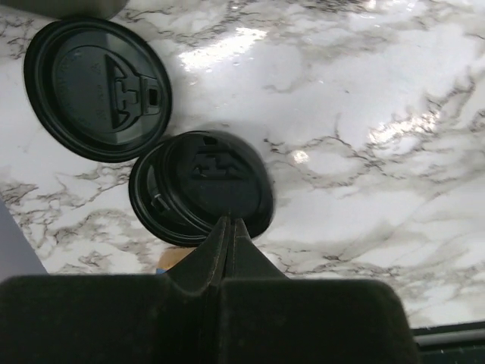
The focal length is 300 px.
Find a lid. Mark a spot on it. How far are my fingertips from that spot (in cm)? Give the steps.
Where the fingertips would meet: at (231, 223), depth ≈ 14.9 cm
Lid: at (98, 83), depth ≈ 20.1 cm
Forward = object depth − fingertip depth = 20.1 − 14.9 = 5.2 cm
Right of the fingertips ≈ -9.3 cm
Down from the fingertips ≈ -8.8 cm
Straight-line distance = √(forward² + right² + down²) = √(5.2² + (-9.3)² + (-8.8)²) = 13.8 cm
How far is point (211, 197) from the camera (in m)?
0.229
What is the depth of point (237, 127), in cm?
22.7
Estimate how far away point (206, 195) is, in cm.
22.8
